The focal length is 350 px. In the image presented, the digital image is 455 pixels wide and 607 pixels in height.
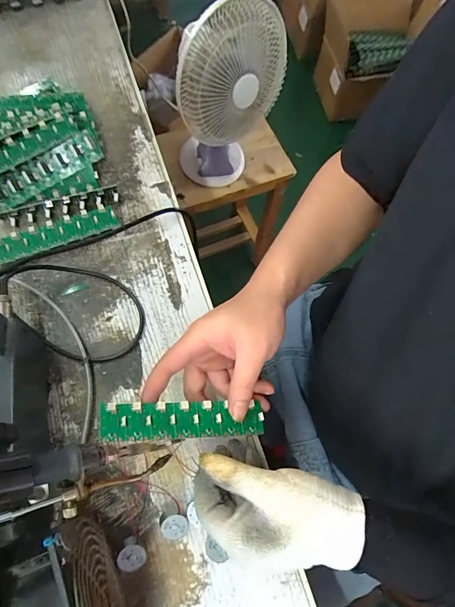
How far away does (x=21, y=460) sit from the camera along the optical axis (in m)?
0.182

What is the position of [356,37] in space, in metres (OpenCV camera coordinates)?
(0.431, -0.862, 1.424)

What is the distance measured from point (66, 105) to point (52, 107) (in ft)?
0.048

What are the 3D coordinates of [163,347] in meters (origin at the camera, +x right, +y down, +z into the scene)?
(-0.068, 0.052, 0.369)

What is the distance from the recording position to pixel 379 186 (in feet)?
1.305

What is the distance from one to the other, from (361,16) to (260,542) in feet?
5.453

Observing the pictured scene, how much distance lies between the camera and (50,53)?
54.6 cm

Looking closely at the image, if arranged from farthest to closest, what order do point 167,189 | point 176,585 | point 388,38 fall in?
point 388,38 > point 167,189 > point 176,585

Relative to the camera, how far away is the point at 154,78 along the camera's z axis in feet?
3.862

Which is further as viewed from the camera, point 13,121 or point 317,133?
point 317,133

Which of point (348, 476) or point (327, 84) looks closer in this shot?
point (348, 476)

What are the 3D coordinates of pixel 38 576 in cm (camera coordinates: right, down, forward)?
(-11.6, 16.7, 18.2)

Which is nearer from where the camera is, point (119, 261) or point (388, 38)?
point (119, 261)

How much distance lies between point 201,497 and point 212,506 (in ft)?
0.035

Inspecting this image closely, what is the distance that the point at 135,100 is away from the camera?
1.709 feet

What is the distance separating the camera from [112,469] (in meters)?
0.304

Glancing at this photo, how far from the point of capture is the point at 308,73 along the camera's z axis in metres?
1.406

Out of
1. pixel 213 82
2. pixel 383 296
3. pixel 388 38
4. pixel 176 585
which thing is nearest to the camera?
pixel 176 585

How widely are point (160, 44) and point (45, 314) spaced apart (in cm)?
110.0

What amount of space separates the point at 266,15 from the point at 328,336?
20.83 inches

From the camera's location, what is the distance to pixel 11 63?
21.00 inches

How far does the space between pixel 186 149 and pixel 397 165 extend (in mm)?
638

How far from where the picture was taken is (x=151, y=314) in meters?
0.385
